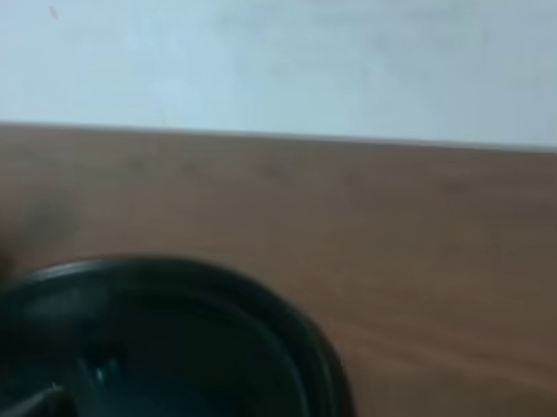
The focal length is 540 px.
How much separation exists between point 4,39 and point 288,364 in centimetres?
72.8

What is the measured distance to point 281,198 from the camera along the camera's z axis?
0.54m

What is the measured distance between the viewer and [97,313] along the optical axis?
41.5cm

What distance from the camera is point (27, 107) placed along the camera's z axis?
88.5 cm

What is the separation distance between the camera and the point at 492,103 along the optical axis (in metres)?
0.55

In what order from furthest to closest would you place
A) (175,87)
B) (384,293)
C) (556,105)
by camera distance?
(175,87) > (556,105) > (384,293)

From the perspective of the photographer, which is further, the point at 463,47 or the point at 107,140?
the point at 107,140

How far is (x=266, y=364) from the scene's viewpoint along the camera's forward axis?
33.4cm

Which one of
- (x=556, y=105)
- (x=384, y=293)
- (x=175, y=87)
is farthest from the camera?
(x=175, y=87)

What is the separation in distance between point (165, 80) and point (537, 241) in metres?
0.51

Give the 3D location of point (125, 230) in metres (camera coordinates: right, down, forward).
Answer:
(-0.145, 0.022, 0.537)

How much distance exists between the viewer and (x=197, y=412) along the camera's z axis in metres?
0.31

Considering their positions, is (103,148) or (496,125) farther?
(103,148)

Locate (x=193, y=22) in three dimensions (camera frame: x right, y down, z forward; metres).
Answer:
(-0.099, -0.221, 0.668)

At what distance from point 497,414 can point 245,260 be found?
0.793 ft

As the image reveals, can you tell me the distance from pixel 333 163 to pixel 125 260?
0.839 feet

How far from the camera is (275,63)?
0.65 m

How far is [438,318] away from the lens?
352 millimetres

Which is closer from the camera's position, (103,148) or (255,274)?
(255,274)

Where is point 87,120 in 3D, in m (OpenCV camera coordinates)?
(-0.279, -0.129, 0.837)

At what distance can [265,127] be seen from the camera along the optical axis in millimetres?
695

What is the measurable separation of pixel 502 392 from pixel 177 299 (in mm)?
236

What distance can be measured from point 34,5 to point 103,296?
52.2 cm
